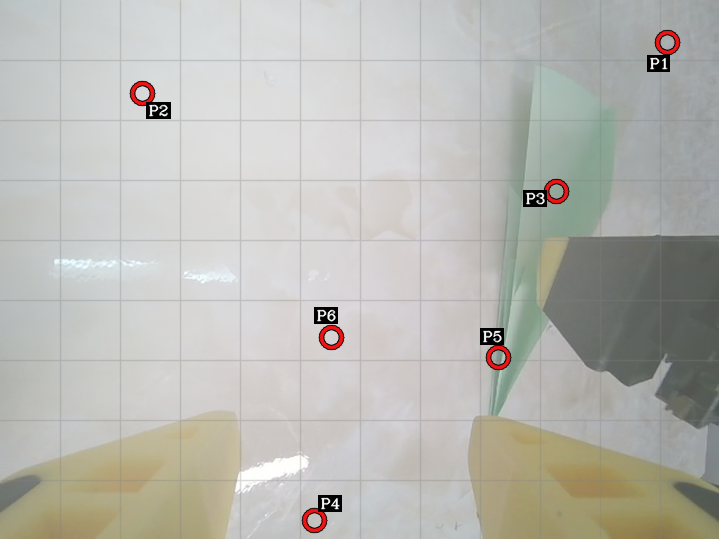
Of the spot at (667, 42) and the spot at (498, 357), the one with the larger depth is the spot at (667, 42).
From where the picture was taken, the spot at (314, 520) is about 16.8 cm away.
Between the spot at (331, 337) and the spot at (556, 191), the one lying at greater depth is the spot at (556, 191).
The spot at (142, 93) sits 12.2 cm from the camera.
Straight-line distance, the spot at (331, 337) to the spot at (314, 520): 7.1 cm.
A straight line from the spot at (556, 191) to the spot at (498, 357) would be 11.0 cm long.
